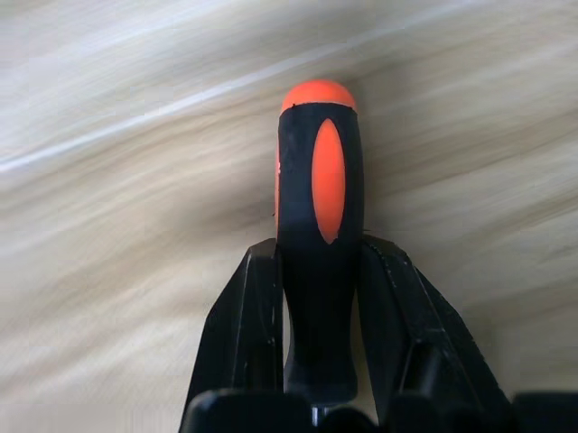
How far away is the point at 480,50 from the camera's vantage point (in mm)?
116

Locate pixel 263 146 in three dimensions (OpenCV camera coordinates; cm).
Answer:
(-0.9, -2.4, 12.0)

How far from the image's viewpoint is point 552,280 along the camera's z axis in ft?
0.337

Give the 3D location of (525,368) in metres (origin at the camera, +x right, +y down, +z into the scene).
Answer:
(0.066, 0.042, 0.099)

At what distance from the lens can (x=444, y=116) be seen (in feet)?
0.373

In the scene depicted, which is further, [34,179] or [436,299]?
[34,179]

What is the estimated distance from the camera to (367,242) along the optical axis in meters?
0.093

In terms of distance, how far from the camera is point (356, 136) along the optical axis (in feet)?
0.303

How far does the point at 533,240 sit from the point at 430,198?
1.26 inches

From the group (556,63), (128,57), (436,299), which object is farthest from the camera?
(128,57)

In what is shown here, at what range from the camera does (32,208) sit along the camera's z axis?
12.9 cm

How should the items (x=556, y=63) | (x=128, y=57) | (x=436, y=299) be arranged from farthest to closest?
(x=128, y=57)
(x=556, y=63)
(x=436, y=299)

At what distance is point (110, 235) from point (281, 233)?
0.219 ft

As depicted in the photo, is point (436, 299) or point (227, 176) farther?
point (227, 176)

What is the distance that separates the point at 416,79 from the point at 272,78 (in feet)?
0.158

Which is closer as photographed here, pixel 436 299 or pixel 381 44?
pixel 436 299

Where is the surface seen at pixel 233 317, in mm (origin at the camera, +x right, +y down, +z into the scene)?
(-11, 19, 70)

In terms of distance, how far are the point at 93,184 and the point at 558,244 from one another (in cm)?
15.2

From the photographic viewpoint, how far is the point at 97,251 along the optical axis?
0.123 metres

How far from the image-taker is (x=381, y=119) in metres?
0.116

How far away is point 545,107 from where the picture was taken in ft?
0.363

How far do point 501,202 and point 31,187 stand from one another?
0.530 feet
